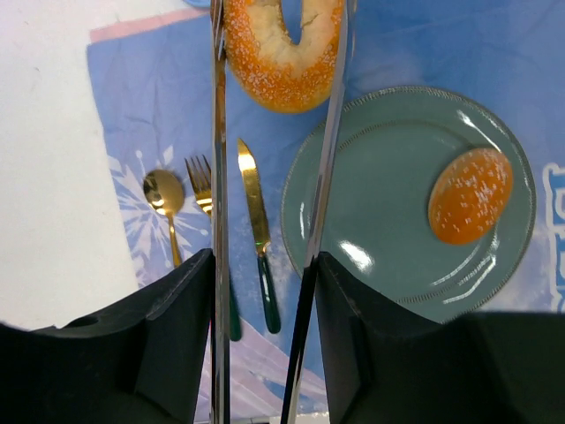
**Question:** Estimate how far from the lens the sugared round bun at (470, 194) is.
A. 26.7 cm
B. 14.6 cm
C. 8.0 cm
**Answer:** A.

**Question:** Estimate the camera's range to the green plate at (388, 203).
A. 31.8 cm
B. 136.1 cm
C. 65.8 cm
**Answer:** A.

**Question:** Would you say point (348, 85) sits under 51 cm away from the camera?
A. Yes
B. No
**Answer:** A.

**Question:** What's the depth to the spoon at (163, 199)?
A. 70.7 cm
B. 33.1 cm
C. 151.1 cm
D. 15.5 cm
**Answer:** B.

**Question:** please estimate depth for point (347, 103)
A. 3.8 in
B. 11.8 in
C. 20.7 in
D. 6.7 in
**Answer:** B.

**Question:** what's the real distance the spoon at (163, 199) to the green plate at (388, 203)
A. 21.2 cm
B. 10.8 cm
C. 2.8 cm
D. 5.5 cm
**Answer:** A.

